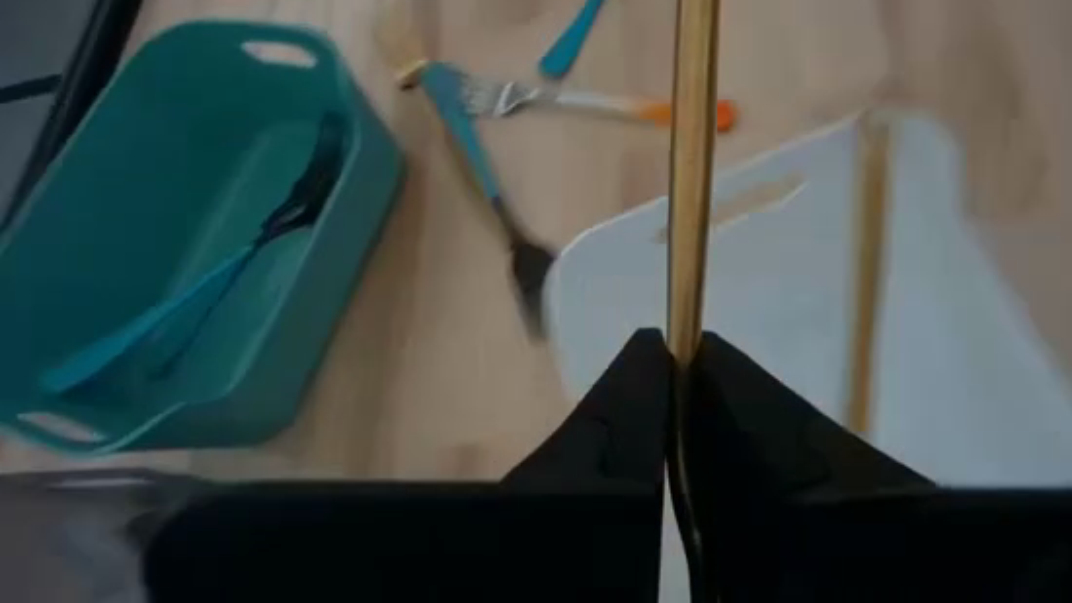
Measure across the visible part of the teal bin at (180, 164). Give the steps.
True size ~ 20.6 cm
Edges: (90, 454), (285, 26)
Apparent size = sqrt((285 - 90)**2 + (454 - 26)**2) = 470 px
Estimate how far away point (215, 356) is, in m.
0.332
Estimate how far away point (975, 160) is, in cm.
27.7
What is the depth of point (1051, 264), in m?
0.253
